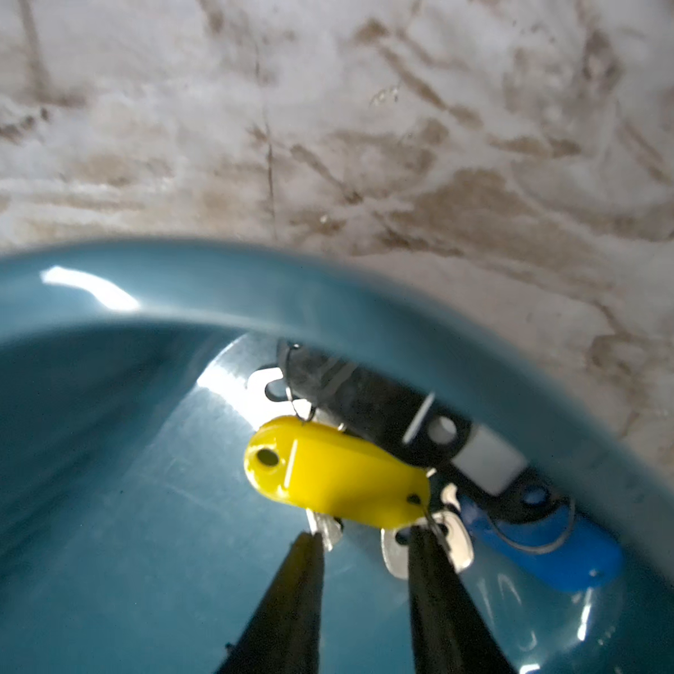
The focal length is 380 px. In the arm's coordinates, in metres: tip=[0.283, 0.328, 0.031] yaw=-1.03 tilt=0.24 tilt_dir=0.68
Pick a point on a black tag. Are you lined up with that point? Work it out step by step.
Black tag: pixel (361, 396)
Spot straight below the gripper: (369, 534)
Gap right in the picture ≈ -0.002 m
Gap up in the picture ≈ 0.038 m
Picture right, in the arm's axes = (cos(yaw), sin(yaw)) = (cos(-1.03), sin(-1.03)) = (0.515, -0.857)
Picture up, in the arm's axes = (-sin(yaw), cos(yaw)) = (0.857, 0.515)
Move = gap right × picture right + gap up × picture up = -0.002 × (0.515, -0.857) + 0.038 × (0.857, 0.515) = (0.032, 0.021) m
Goal = tip + move = (0.283, 0.328) + (0.032, 0.021) = (0.315, 0.349) m
Length of the move = √(0.032² + 0.021²) = 0.038 m
Lined up (within 0.02 m)? 0.038 ≥ 0.02, so no
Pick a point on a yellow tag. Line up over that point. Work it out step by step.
Yellow tag: pixel (337, 472)
Spot straight below the gripper: (369, 534)
Gap right in the picture ≈ -0.008 m
Gap up in the picture ≈ 0.018 m
Picture right, in the arm's axes = (cos(yaw), sin(yaw)) = (cos(-1.03), sin(-1.03)) = (0.515, -0.857)
Picture up, in the arm's axes = (-sin(yaw), cos(yaw)) = (0.857, 0.515)
Move = gap right × picture right + gap up × picture up = -0.008 × (0.515, -0.857) + 0.018 × (0.857, 0.515) = (0.011, 0.016) m
Goal = tip + move = (0.283, 0.328) + (0.011, 0.016) = (0.294, 0.344) m
Length of the move = √(0.011² + 0.016²) = 0.019 m
Lined up before the move (within 0.02 m)? 0.019 < 0.02, so yes
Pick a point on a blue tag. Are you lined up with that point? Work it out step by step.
Blue tag: pixel (579, 560)
Spot straight below the gripper: (369, 534)
Gap right in the picture ≈ 0.056 m
Gap up in the picture ≈ -0.004 m
Picture right, in the arm's axes = (cos(yaw), sin(yaw)) = (cos(-1.03), sin(-1.03)) = (0.515, -0.857)
Picture up, in the arm's axes = (-sin(yaw), cos(yaw)) = (0.857, 0.515)
Move = gap right × picture right + gap up × picture up = 0.056 × (0.515, -0.857) + (-0.004) × (0.857, 0.515) = (0.025, -0.050) m
Goal = tip + move = (0.283, 0.328) + (0.025, -0.050) = (0.308, 0.278) m
Length of the move = √(0.025² + (-0.050)²) = 0.056 m
Lined up (within 0.02 m)? 0.056 ≥ 0.02, so no
